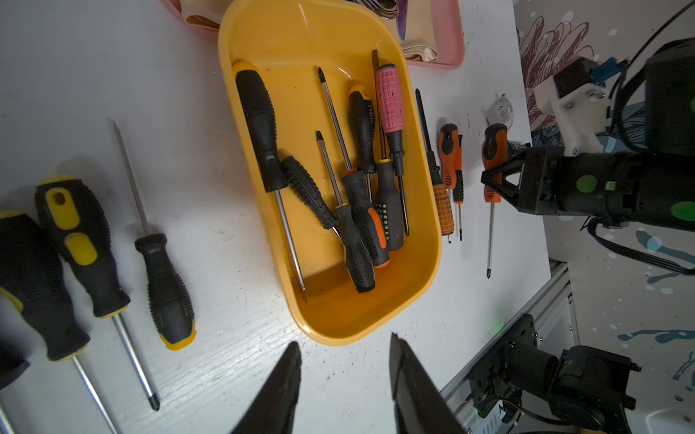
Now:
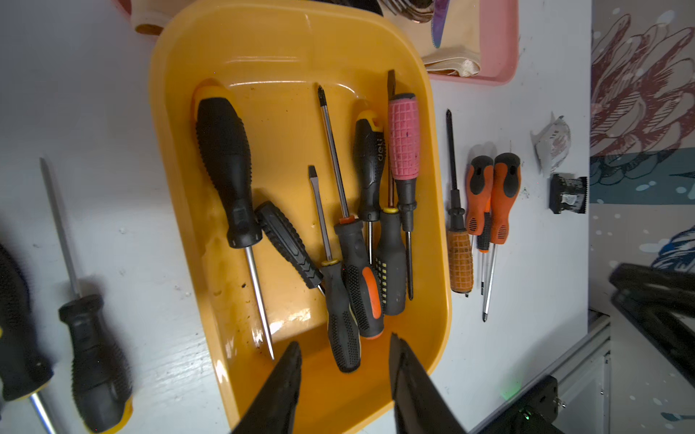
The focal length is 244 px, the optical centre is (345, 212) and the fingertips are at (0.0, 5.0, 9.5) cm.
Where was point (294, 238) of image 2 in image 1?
[313, 185]
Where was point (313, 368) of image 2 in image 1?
[336, 298]
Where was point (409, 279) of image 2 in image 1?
[404, 218]
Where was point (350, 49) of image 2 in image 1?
[343, 34]
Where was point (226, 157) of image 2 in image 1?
[258, 115]
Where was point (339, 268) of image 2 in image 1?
[349, 209]
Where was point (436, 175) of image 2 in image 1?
[417, 131]
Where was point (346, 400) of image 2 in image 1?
[364, 311]
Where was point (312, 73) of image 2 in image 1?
[312, 57]
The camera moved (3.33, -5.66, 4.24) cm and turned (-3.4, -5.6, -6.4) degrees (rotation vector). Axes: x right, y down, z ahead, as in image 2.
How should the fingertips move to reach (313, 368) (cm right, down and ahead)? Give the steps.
Match in image 1: (336, 298)
Lens distortion: small
Without the rotation = (336, 298) rotated by (3.4, 5.6, 6.4) degrees = (351, 282)
Parallax in y = 282 − 368 = -86 px
Pixels from centre = 282 − 212 = 70 px
Depth = (focal length × move down − pixels from centre × move ahead) / parallax = (244 × (-5.66) − 70 × 4.24) / (-86) = (-1381.04 − 296.8) / (-86) = -1677.84 / (-86) = 19.5 cm
Right of the camera ≈ -2.6 cm
Down from the camera ≈ 11.7 cm
From the fingertips = (right, down, depth) − fingertips = (-2.6, 11.7, 19.5) − (0.0, 5.0, 9.5) = (-2.6, 6.7, 10.0) cm
Between the fingers? no
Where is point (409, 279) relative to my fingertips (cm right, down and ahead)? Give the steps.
Match in image 1: (404, 218)
Lens distortion: small
Without the rotation = (404, 218) rotated by (3.4, 5.6, 6.4) degrees = (430, 212)
Parallax in y = 212 − 279 = -67 px
Pixels from centre = 212 − 212 = 0 px
Depth = (focal length × move down − pixels from centre × move ahead) / parallax = (244 × (-5.66) − 0 × 4.24) / (-67) = (-1381.04 − 0) / (-67) = -1381.04 / (-67) = 20.6 cm
Right of the camera ≈ 5.4 cm
Down from the camera ≈ 5.3 cm
From the fingertips = (right, down, depth) − fingertips = (5.4, 5.3, 20.6) − (0.0, 5.0, 9.5) = (5.4, 0.3, 11.1) cm
Between the fingers? no
